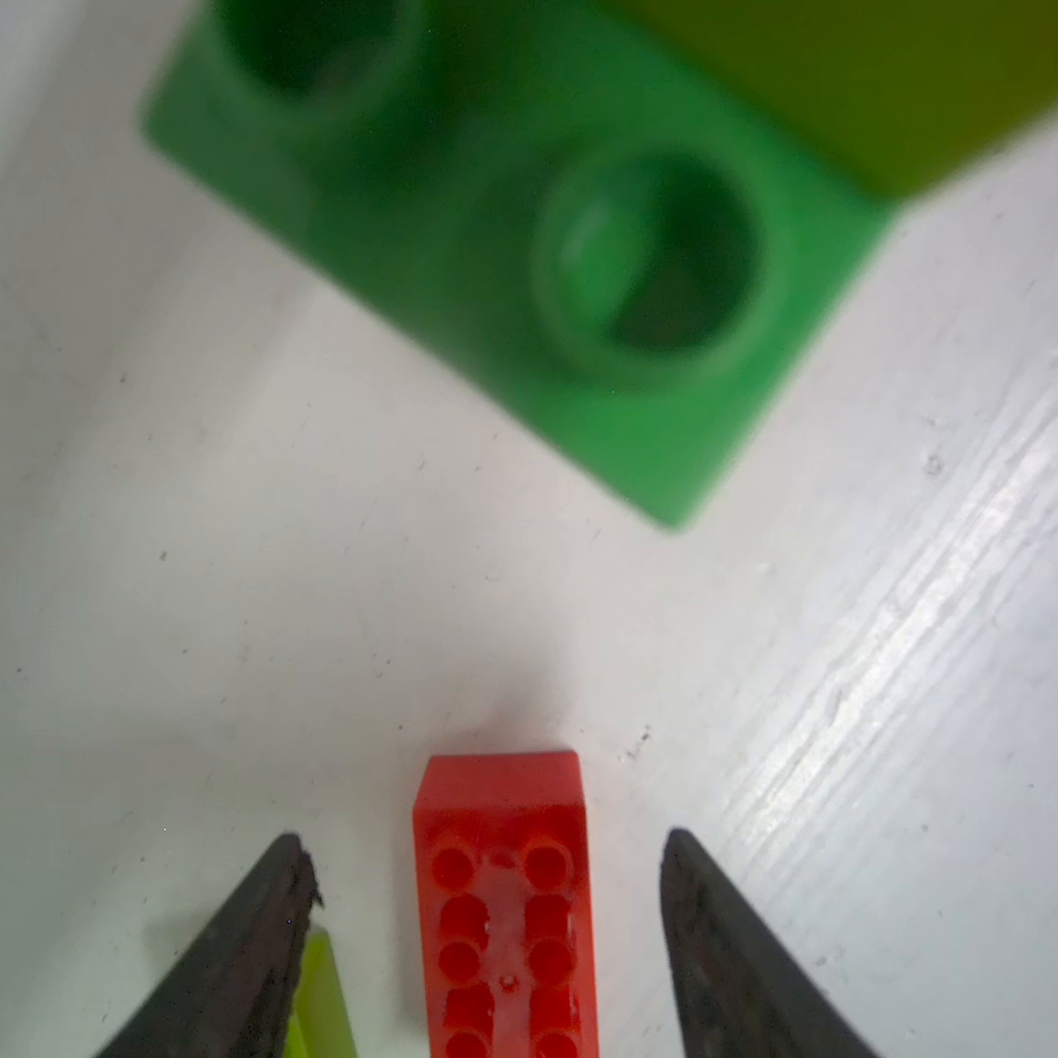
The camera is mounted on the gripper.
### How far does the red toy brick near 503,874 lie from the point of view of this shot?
4.2 inches

